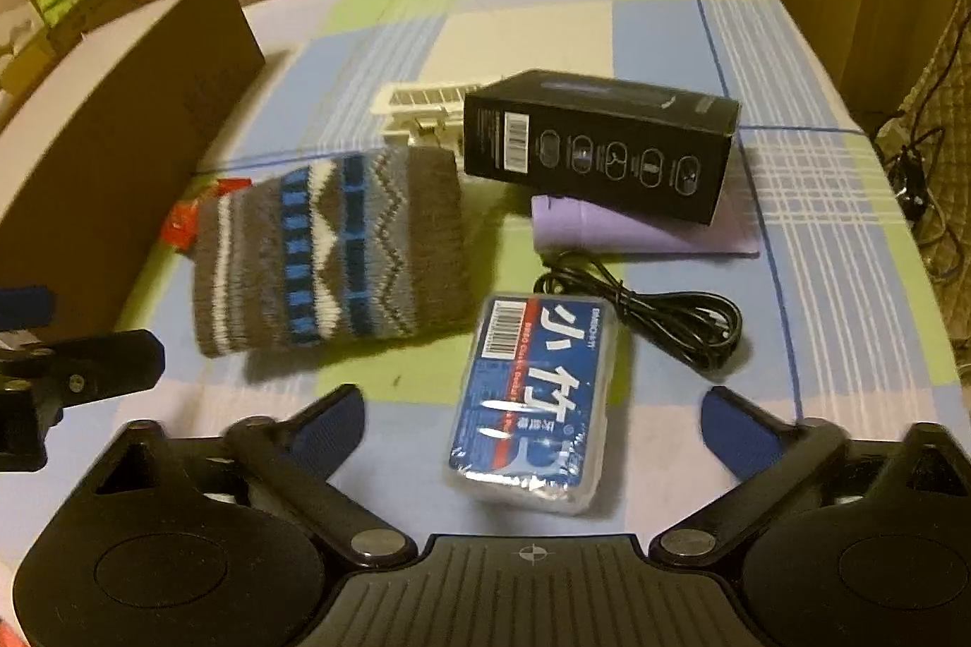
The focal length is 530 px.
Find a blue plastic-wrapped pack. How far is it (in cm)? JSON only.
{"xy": [541, 341], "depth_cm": 20.5}
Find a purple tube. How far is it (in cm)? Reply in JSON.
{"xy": [640, 235], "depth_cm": 24.6}
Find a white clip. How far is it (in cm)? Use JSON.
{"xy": [421, 111], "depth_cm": 31.0}
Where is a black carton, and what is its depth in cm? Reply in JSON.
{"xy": [598, 147], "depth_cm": 23.2}
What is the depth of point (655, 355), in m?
0.227
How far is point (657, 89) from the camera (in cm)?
26.3
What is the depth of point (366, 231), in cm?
23.9
